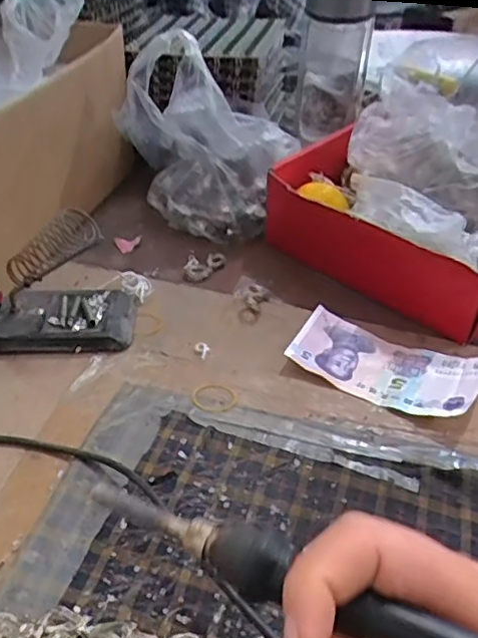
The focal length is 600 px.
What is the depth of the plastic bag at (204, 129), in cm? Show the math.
Edges: (126, 78), (265, 216)
Actual size ≈ 18.5 cm
Size in pixels = sqrt((265 - 126)^2 + (216 - 78)^2) = 196 px
Distance from the camera = focal length * actual size / size in pixels = 600 * 18.5 / 196 = 56.6 cm
